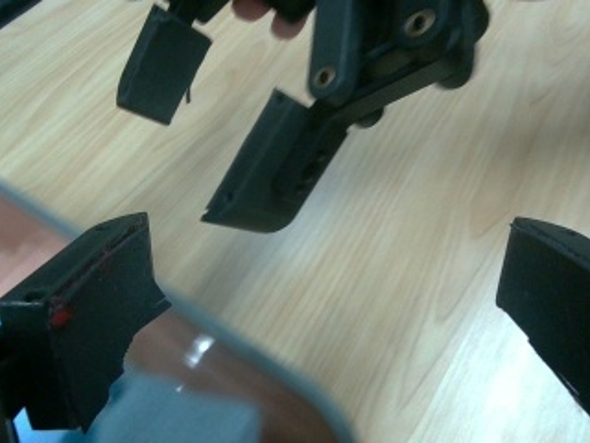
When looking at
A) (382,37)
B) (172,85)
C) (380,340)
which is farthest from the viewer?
(380,340)

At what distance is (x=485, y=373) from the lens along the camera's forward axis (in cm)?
20.5

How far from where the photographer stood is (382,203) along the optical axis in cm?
26.0

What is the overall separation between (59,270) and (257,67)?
301 mm

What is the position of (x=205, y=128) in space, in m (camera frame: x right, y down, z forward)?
(-0.068, -0.071, 0.304)

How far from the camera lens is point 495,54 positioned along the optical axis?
0.33 m

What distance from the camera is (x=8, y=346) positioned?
0.06 metres

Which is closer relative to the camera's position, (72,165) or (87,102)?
(72,165)

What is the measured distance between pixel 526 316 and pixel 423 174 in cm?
19.2

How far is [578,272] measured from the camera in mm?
73

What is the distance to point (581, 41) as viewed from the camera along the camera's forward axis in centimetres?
32.6

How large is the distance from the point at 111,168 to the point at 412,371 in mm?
241

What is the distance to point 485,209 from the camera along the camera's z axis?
253mm

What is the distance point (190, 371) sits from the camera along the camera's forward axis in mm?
212

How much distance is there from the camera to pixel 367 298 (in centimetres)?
22.9

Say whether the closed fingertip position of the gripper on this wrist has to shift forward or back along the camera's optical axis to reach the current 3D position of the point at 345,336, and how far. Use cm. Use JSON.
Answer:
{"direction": "forward", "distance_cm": 10.5}

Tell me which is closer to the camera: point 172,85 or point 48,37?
point 172,85

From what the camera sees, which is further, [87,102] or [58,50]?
[58,50]

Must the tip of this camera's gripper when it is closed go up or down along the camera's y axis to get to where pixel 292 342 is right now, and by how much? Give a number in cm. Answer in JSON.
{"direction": "down", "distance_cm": 5.8}

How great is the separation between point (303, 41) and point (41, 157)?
0.23m

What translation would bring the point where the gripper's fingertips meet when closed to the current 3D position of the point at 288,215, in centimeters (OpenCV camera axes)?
(-1.0, -0.9, 0.1)

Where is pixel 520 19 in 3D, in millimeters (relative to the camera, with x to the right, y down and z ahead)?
(194, -174, 345)

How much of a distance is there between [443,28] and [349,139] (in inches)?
8.34

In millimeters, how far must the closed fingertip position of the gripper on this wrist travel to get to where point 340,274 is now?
127

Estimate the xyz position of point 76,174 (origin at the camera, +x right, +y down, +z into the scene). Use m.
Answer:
(-0.160, -0.034, 0.290)

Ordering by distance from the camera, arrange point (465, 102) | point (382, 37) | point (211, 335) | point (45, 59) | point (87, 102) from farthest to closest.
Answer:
point (45, 59) → point (87, 102) → point (465, 102) → point (211, 335) → point (382, 37)

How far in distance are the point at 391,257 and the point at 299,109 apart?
16.2 centimetres
